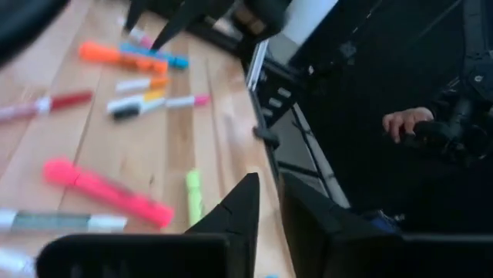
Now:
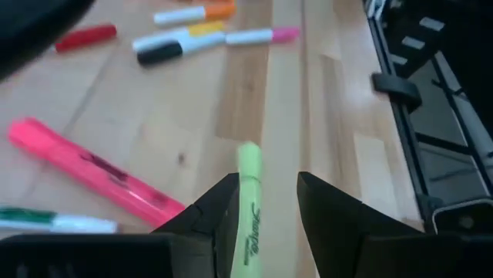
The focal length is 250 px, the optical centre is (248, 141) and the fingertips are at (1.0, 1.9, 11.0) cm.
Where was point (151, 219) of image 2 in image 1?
[147, 216]
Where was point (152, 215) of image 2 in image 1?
[148, 213]
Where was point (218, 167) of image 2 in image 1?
[175, 185]
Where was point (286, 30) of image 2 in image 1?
[202, 97]
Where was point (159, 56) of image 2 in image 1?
[124, 116]
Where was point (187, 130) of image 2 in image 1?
[152, 164]
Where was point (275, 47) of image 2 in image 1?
[196, 109]
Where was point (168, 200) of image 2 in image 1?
[155, 205]
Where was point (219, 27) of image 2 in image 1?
[161, 95]
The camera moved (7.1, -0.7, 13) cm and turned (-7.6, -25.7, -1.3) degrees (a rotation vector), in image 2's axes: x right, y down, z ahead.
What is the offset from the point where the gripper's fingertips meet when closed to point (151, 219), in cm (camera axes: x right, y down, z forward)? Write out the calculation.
Same point in image 1: (147, 216)
Lens distortion: small
Without the rotation = (147, 216) rotated by (7.6, 25.7, 1.3) degrees = (264, 176)
Parallax in x = 264 - 151 = 113 px
Pixels from centre = 264 - 248 = 16 px
Depth = (focal length * move right - pixels from centre * move ahead) / parallax = (250 * 7.1 - 16 * 13) / 113 = (1775 - 208) / 113 = 1567 / 113 = 13.9 cm
Right of the camera = (x - centre x) * depth / focal length = (151 - 248) * 13.9 / 250 = -5.4 cm
Down from the camera = (y - centre y) * depth / focal length = (219 - 141) * 13.9 / 250 = 4.3 cm
From the fingertips = (right, down, depth) - fingertips = (-5.4, 4.3, 13.9) - (1.0, 1.9, 11.0) = (-6.4, 2.4, 2.9) cm
Between the fingers? no
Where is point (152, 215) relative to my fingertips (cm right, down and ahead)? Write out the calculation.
Same point in image 1: (148, 213)
Lens distortion: small
Without the rotation = (148, 213) rotated by (7.6, 25.7, 1.3) degrees = (265, 173)
Parallax in x = 265 - 152 = 113 px
Pixels from centre = 265 - 248 = 17 px
Depth = (focal length * move right - pixels from centre * move ahead) / parallax = (250 * 7.1 - 17 * 13) / 113 = (1775 - 221) / 113 = 1554 / 113 = 13.8 cm
Right of the camera = (x - centre x) * depth / focal length = (152 - 248) * 13.8 / 250 = -5.3 cm
Down from the camera = (y - centre y) * depth / focal length = (215 - 141) * 13.8 / 250 = 4.1 cm
From the fingertips = (right, down, depth) - fingertips = (-5.3, 4.1, 13.8) - (1.0, 1.9, 11.0) = (-6.3, 2.2, 2.8) cm
Between the fingers? no
